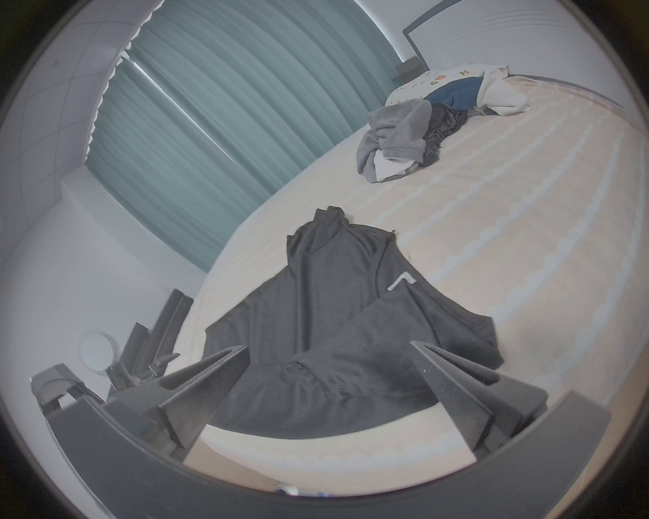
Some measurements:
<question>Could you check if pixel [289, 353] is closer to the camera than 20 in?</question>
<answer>Yes.</answer>
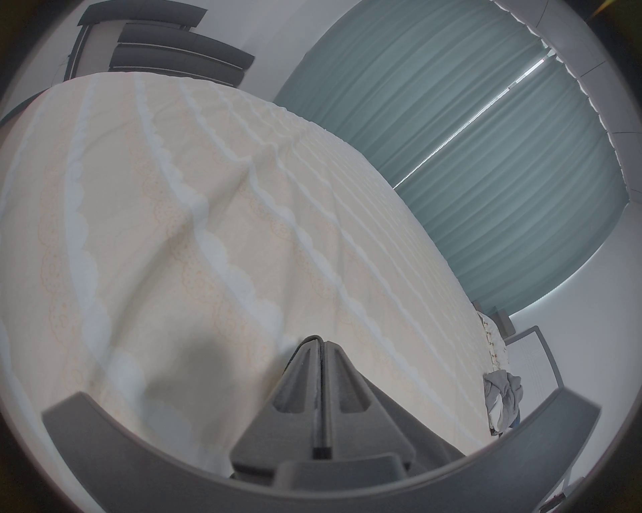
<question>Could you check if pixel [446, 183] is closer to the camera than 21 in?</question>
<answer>No.</answer>
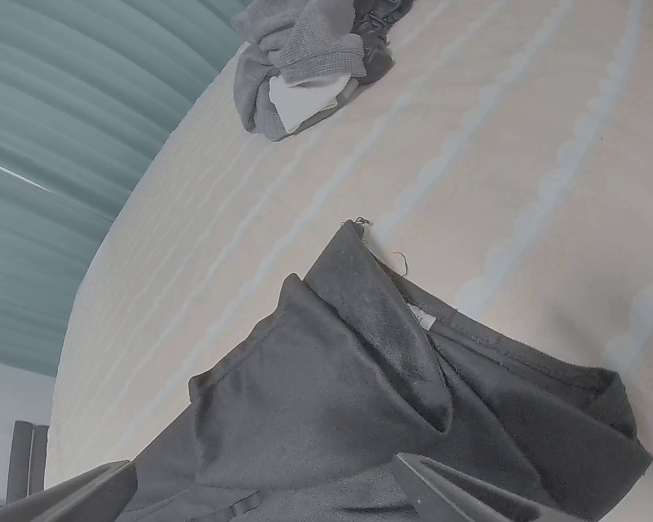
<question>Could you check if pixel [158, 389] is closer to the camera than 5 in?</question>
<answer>No.</answer>
